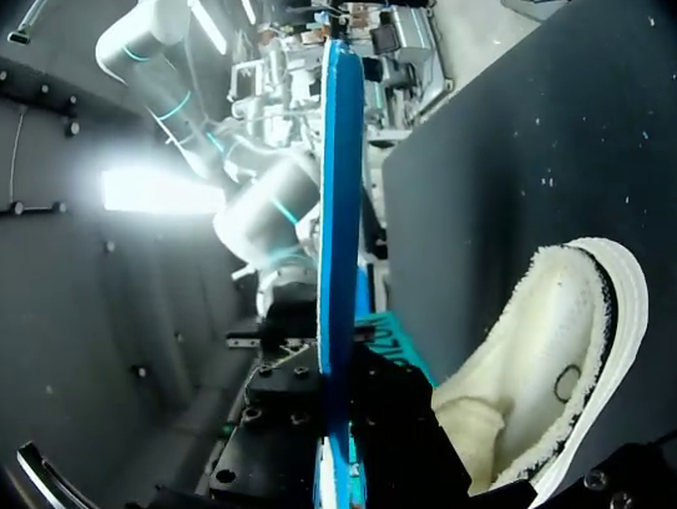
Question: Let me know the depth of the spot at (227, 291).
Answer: 450 cm

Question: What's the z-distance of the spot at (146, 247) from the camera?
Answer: 246 cm

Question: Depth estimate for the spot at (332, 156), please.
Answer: 6 cm

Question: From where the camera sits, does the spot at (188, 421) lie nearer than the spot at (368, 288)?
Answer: no

